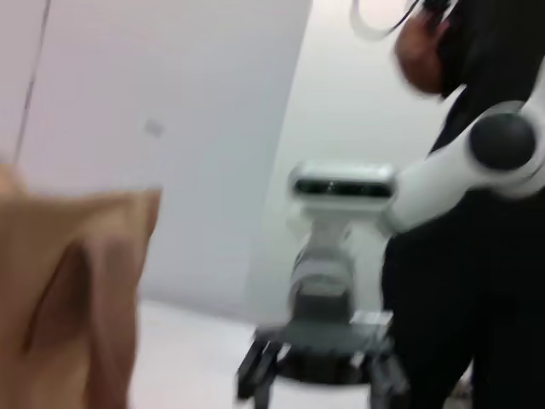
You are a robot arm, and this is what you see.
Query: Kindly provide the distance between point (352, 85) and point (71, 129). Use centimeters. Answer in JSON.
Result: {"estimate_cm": 116.8}
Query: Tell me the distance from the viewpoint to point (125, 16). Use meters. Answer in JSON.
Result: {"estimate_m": 0.860}
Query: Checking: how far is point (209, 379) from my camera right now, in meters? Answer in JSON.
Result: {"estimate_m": 0.618}
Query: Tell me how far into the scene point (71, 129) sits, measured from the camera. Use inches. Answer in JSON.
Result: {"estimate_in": 34.0}
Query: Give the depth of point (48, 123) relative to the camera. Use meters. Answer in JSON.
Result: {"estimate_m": 0.860}
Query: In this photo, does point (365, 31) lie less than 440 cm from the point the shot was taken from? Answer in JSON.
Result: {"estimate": true}
